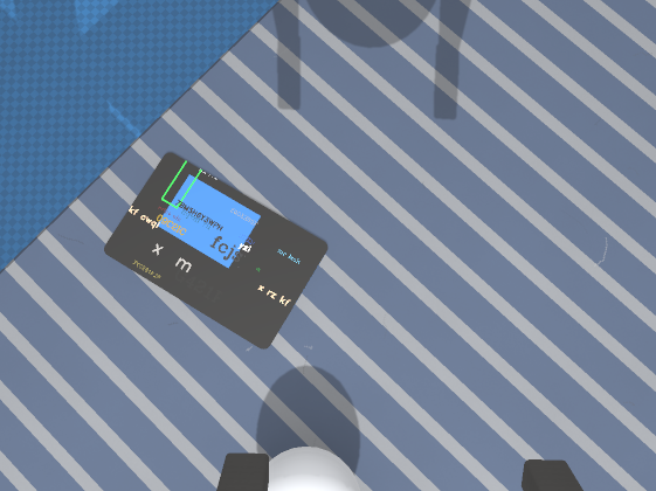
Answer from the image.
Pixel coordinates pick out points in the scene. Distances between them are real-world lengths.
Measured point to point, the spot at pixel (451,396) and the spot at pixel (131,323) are 0.141 m apart.
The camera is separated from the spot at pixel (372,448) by 0.250 m.
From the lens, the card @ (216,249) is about 0.265 m away.
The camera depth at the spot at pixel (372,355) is 0.256 m.
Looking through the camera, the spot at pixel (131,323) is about 0.262 m away.
